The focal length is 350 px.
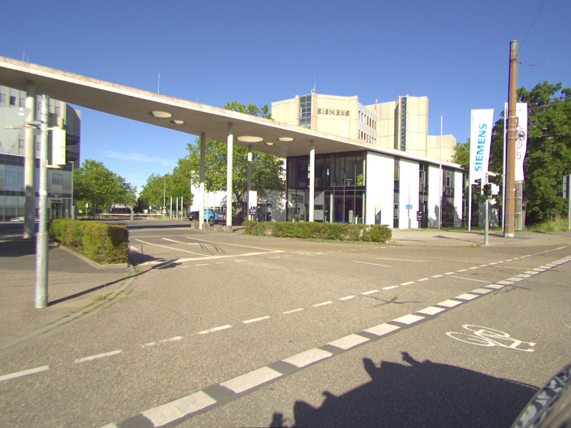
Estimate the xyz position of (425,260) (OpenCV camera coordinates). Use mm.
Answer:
(4333, 1381, 11212)

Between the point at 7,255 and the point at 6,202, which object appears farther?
the point at 6,202

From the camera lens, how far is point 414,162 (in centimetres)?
4134

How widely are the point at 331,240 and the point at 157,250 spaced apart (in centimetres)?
909

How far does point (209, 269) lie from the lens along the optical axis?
937 cm

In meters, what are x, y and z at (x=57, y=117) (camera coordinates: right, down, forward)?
(-3.79, -1.55, 5.72)

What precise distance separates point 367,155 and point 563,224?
1697 centimetres

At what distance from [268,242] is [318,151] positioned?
2190cm

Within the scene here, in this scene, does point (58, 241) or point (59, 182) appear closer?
point (58, 241)

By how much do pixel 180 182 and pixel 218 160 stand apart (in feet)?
128

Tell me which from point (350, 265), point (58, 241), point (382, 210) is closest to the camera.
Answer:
point (350, 265)

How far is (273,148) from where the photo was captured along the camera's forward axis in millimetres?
36640

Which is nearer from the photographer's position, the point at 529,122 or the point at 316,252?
the point at 316,252

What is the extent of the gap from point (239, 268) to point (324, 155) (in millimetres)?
30266

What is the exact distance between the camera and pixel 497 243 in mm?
17214

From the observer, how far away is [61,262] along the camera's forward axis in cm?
989

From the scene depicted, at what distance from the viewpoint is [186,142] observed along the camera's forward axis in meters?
45.2

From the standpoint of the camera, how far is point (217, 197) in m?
60.7

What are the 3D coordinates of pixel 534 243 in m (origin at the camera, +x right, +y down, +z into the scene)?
(11.49, 1.31, 16.93)

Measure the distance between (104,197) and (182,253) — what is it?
206 feet

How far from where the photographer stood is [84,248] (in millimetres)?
10909

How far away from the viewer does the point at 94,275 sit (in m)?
8.28

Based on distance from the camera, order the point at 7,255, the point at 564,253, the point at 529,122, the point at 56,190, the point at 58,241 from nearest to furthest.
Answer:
the point at 7,255
the point at 564,253
the point at 58,241
the point at 529,122
the point at 56,190
